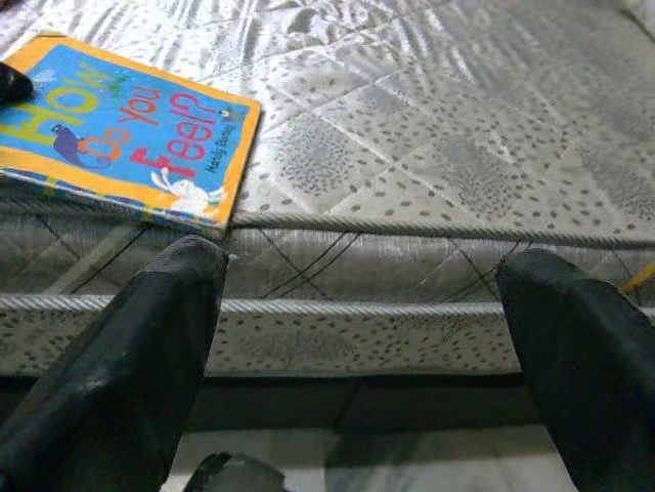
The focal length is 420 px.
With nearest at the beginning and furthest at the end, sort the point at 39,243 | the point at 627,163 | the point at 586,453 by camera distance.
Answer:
the point at 586,453 → the point at 39,243 → the point at 627,163

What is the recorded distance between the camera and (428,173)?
0.375 meters

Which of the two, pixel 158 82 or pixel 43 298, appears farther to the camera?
pixel 158 82

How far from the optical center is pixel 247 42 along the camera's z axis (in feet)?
1.575

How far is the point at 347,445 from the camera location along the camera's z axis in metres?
0.613

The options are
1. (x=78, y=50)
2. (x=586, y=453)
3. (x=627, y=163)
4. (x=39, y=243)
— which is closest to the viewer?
(x=586, y=453)

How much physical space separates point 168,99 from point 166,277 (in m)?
0.337

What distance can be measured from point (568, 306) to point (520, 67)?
1.938ft

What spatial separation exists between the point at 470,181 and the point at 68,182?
12.43 inches

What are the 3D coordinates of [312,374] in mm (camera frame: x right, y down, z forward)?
(-16, 140, 443)

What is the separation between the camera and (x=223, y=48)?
463 mm

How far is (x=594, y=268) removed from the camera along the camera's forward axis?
359 mm

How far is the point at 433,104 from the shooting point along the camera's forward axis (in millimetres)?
457

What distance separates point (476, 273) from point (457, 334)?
3.21 inches

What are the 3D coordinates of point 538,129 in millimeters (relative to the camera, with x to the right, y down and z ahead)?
(232, -123, 459)

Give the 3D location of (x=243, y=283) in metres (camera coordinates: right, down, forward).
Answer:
(-0.064, 0.031, 0.318)

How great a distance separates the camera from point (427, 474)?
0.609m

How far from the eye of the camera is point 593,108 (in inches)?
20.43

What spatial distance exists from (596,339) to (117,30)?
1.749ft

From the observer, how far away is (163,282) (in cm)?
7.1

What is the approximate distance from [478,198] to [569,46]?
1.508ft

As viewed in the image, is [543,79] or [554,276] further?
[543,79]

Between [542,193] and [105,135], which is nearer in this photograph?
[105,135]
